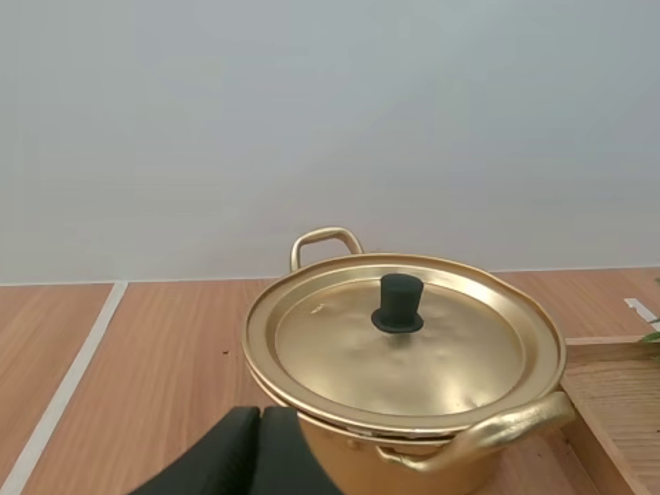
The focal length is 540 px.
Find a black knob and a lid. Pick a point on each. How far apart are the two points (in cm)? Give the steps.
Black knob: pixel (398, 315), depth ≈ 28.1 cm
Lid: pixel (380, 343), depth ≈ 27.7 cm
Difference across the image ≈ 1.7 cm
Depth difference = 28.1 - 27.7 = 0.4 cm
Distance = sqrt(difference across the image^2 + depth difference^2) = sqrt(1.7^2 + 0.4^2) = 1.7 cm
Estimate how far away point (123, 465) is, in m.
0.304
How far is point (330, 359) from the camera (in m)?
0.271
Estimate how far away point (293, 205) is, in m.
0.468
